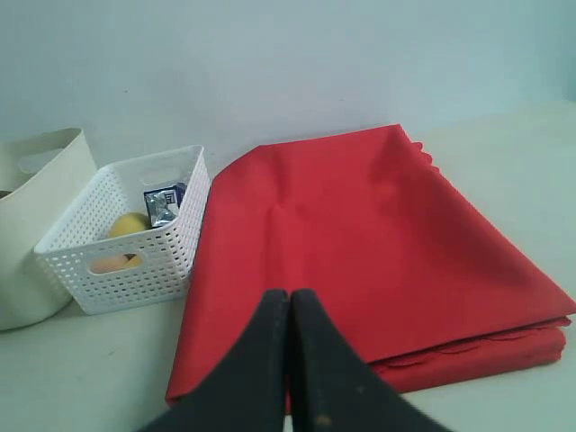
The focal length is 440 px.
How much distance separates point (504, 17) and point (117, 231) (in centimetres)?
57.1

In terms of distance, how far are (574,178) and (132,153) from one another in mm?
589

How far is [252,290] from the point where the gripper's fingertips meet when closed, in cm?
30.1

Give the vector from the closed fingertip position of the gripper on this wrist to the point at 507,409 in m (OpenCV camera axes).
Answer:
(0.140, 0.102, 0.167)

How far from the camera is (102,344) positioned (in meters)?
0.424

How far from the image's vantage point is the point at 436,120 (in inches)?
26.84

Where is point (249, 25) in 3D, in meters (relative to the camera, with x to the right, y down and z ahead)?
(-0.049, -0.231, 0.595)

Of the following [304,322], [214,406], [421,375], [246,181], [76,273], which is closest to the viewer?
[214,406]

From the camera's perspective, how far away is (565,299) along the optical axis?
31.7 centimetres

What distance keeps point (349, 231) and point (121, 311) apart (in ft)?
0.832

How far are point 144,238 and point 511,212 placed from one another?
37.2cm

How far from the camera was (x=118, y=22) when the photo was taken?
1.923 feet

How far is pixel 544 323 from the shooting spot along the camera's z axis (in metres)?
0.315

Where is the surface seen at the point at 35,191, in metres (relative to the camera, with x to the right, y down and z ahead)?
(-0.254, -0.008, 0.454)

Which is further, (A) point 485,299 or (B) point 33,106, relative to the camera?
(B) point 33,106

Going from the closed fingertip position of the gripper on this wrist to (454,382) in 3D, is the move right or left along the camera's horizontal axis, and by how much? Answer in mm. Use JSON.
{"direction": "right", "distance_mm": 115}

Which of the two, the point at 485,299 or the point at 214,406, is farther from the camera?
the point at 485,299

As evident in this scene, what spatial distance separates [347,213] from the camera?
0.509 m

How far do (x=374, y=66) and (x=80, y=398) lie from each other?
1.738 feet

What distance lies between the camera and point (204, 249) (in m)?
0.467

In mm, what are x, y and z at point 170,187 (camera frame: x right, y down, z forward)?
(-132, -13, 507)

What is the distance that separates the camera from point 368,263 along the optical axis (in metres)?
0.423

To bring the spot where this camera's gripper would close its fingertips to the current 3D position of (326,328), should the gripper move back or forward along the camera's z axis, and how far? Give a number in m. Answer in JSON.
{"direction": "back", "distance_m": 0.027}

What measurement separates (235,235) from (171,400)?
0.637ft

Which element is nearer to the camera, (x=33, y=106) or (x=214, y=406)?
(x=214, y=406)

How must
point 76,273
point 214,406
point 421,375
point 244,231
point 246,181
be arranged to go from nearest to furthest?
point 214,406
point 421,375
point 76,273
point 244,231
point 246,181

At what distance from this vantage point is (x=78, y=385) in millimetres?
382
